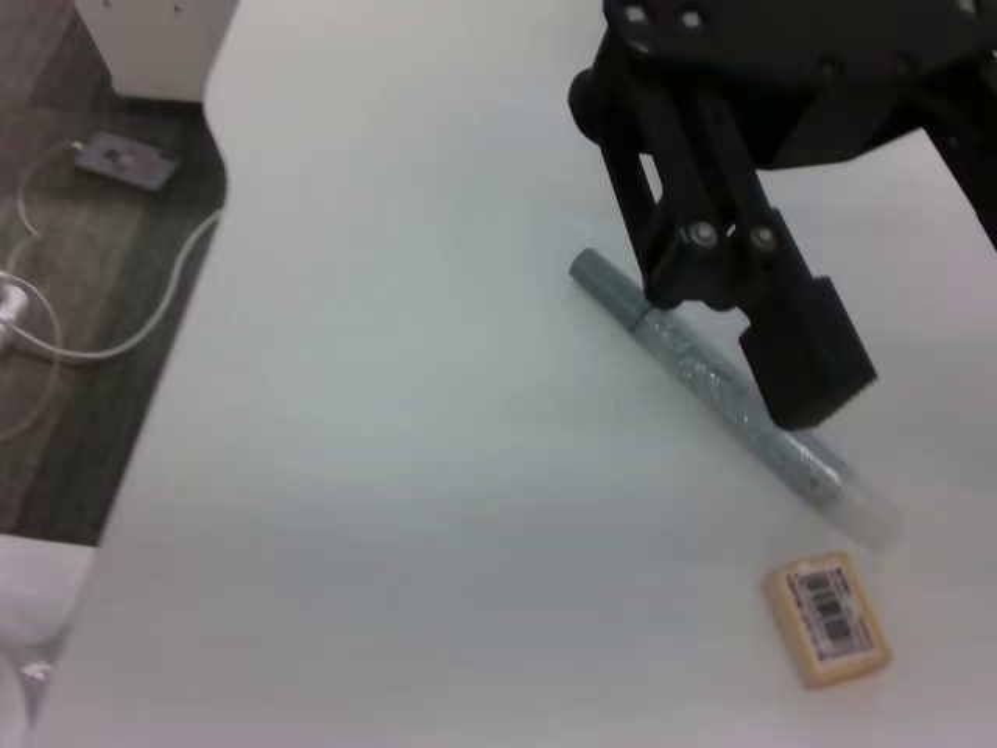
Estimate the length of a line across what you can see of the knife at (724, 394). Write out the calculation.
Real size ≈ 13.1 cm
Edges: (573, 262), (890, 538)
Size in pixels = √((890 − 573)² + (538 − 262)²) = 420 px
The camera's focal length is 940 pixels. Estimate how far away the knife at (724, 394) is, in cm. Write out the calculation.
Distance from the camera = focal length × real size / size in pixels = 940 × 13.1 / 420 = 29.3 cm
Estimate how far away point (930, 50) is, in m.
0.17
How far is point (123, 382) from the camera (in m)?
1.20
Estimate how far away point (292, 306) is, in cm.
32.4
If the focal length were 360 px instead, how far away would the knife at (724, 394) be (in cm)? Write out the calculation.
Distance from the camera = focal length × real size / size in pixels = 360 × 13.1 / 420 = 11.2 cm
